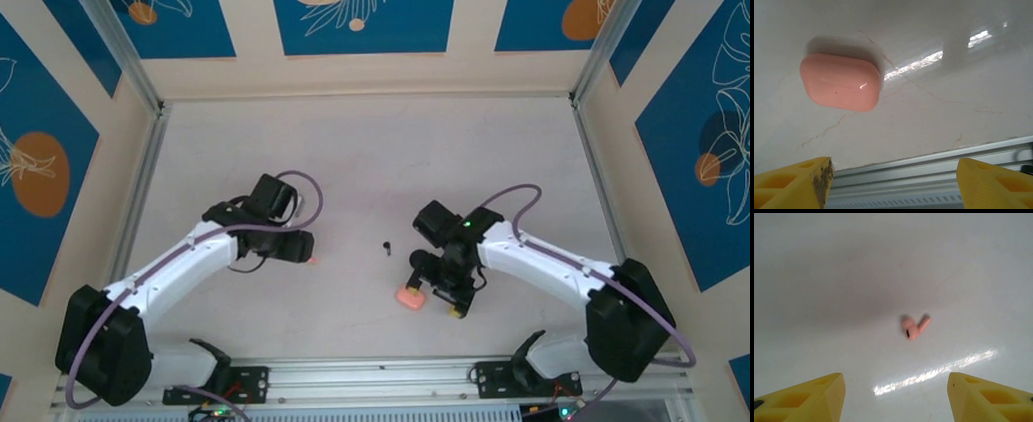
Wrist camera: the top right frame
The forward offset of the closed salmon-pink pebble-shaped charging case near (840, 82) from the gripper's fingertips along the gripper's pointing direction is 0.05m.
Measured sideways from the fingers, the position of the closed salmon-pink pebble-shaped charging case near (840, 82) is 0.04m left.
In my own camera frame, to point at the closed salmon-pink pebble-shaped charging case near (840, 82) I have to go up.
